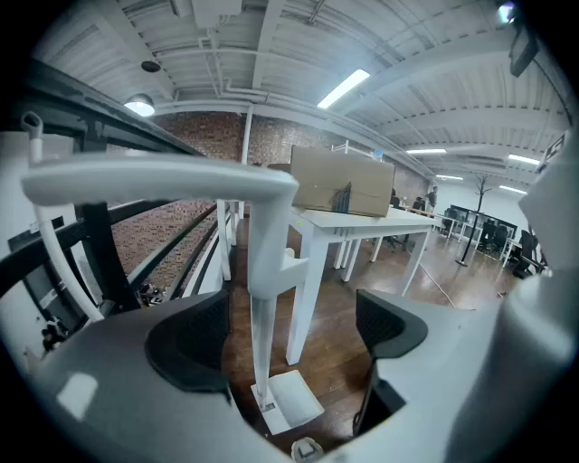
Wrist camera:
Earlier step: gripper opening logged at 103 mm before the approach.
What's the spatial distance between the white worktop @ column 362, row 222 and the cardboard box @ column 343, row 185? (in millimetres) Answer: 96 millimeters
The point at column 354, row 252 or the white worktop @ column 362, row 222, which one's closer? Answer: the white worktop @ column 362, row 222
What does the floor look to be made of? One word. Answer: Wood
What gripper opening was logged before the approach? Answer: The gripper opening was logged at 103 mm.
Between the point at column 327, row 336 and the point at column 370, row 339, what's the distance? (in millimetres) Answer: 912 millimeters
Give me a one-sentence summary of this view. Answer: A wide fisheye view from between two dark gripper fingers shows an upright white handle on a flat white piece on the floor, with a table, a railing and an open office space behind.
